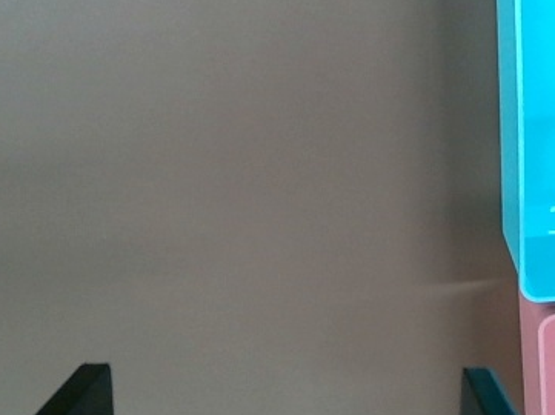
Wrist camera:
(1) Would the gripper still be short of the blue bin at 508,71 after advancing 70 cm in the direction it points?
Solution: No.
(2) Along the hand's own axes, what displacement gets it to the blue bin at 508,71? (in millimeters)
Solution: 146 mm to the right, then 97 mm up, then 293 mm forward.
